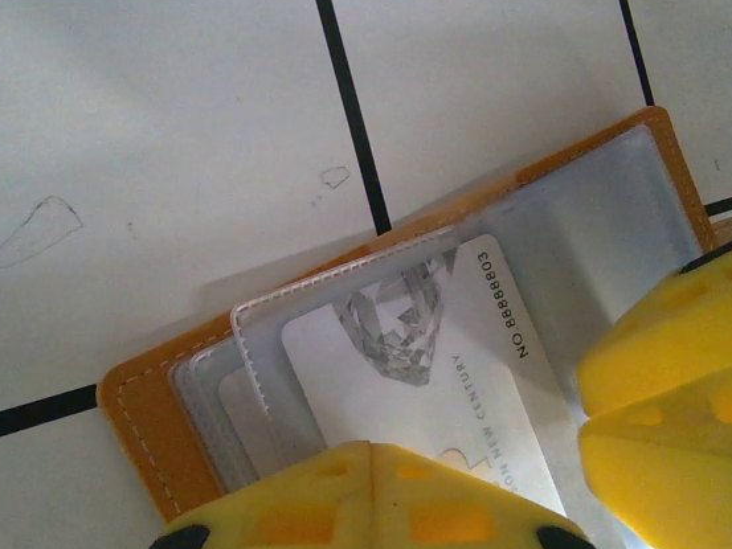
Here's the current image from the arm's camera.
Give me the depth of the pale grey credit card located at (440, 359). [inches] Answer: 4.2 in
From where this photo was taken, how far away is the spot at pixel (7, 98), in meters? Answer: 0.088 m
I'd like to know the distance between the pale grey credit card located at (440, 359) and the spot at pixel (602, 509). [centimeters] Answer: 5.6 cm
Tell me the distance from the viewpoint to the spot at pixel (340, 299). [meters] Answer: 0.100 m
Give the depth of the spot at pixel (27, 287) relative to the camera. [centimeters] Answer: 8.6 cm
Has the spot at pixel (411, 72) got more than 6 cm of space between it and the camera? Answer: yep
